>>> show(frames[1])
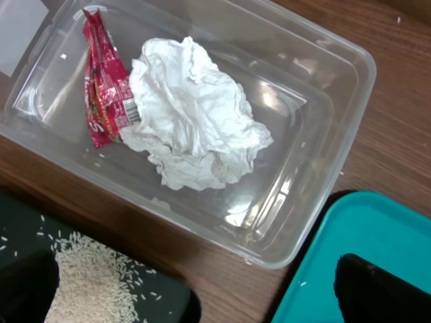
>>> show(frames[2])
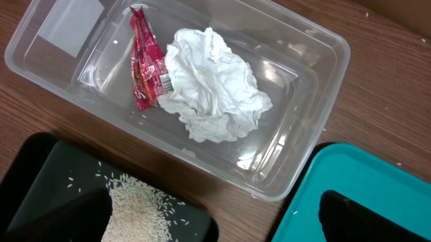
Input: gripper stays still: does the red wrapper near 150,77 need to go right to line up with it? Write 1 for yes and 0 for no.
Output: 1
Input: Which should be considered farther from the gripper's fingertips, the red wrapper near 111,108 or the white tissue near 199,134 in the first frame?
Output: red wrapper
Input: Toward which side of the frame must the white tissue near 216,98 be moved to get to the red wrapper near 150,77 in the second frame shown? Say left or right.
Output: left
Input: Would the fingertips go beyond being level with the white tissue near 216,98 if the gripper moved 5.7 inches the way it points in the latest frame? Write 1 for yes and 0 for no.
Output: 0
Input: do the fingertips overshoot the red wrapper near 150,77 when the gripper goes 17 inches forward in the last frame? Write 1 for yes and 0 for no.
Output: 1
